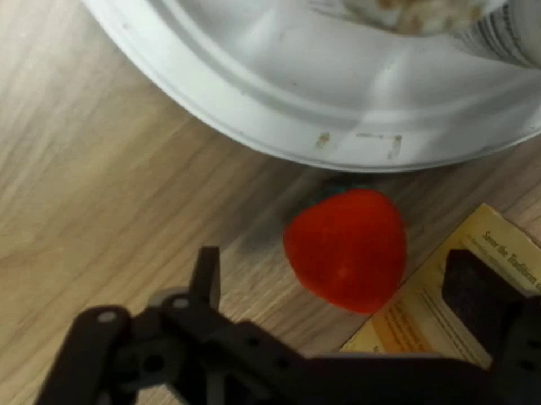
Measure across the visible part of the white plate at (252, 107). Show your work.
Actual span ≈ 14.6 cm
Opposite edges: (106, 33), (530, 138)
Span in the image = √((530 − 106)² + (138 − 33)²) = 437 px
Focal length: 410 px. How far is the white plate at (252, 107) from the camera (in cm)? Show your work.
Distance from the camera = focal length × actual span / span in the image = 410 × 14.6 / 437 = 13.7 cm
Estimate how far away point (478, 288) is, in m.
0.134
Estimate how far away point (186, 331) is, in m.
0.103
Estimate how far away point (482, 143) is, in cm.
14.5
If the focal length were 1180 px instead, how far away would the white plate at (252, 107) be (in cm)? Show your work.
Distance from the camera = focal length × actual span / span in the image = 1180 × 14.6 / 437 = 39.4 cm
